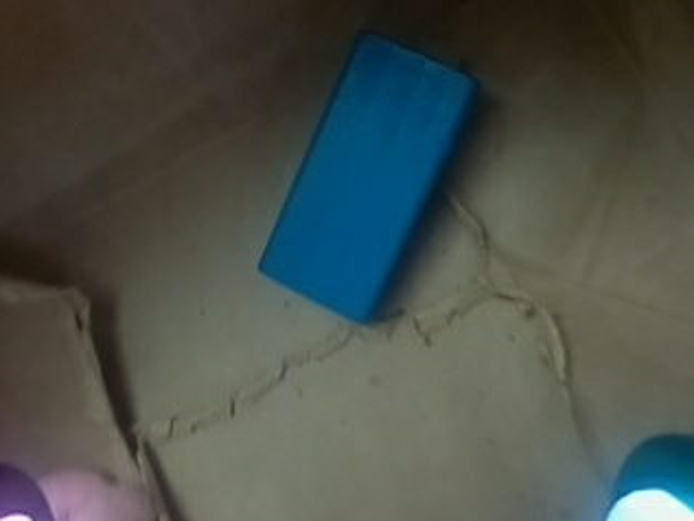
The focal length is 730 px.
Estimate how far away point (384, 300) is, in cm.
18.6
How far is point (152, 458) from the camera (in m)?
0.19
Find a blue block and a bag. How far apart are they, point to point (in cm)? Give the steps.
Blue block: pixel (371, 178), depth: about 17.8 cm
Bag: pixel (688, 158), depth: about 18.1 cm
Difference in the image plane: about 8.2 cm
Depth difference = 18.1 - 17.8 = 0.3 cm
Straight-line distance = sqrt(difference in the image plane^2 + depth difference^2) = sqrt(8.2^2 + 0.3^2) = 8.2 cm
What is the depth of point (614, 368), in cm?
17.6
